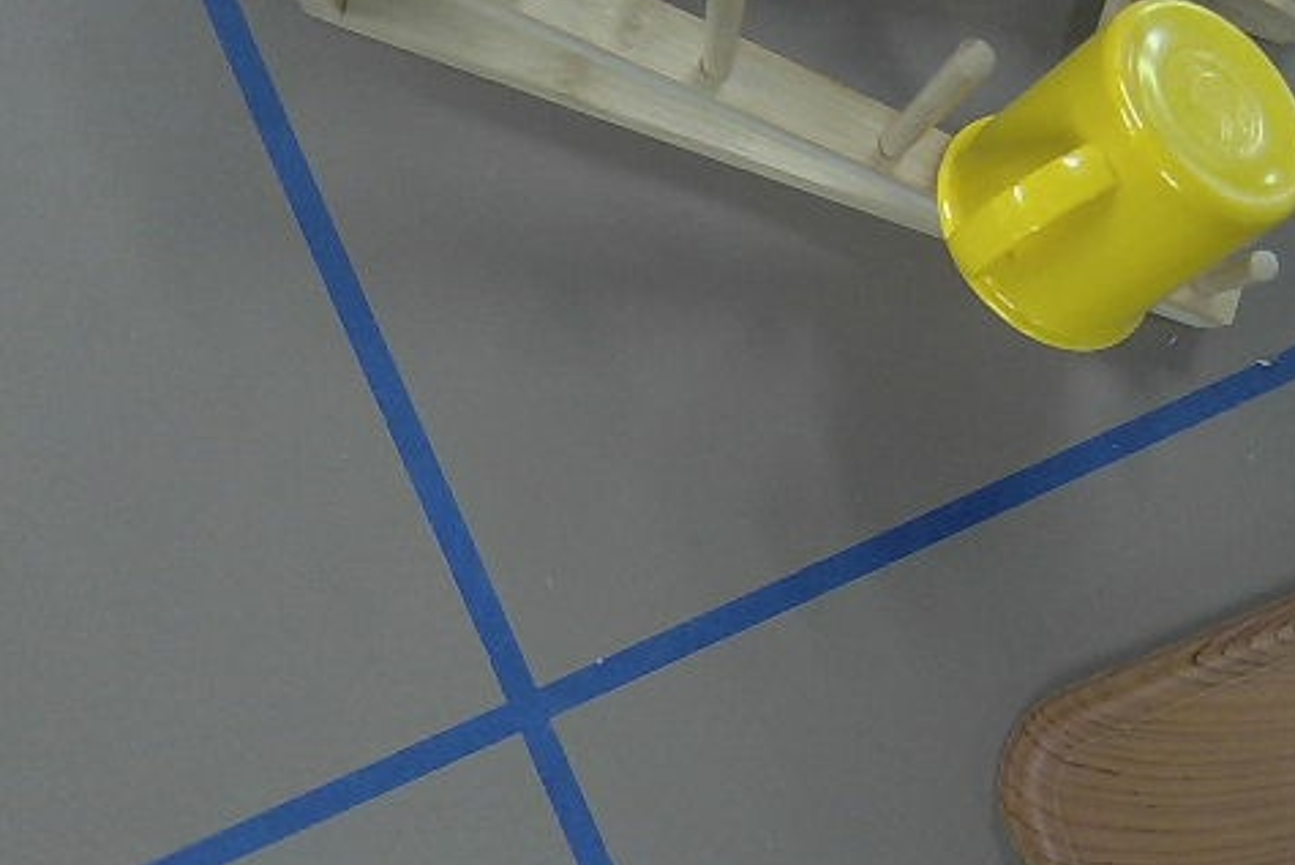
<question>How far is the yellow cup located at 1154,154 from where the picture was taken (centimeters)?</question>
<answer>29.9 cm or so.</answer>
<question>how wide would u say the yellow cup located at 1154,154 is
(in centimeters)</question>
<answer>6.4 cm wide.</answer>
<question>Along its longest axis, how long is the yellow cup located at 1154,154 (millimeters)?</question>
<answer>Roughly 93 mm.</answer>
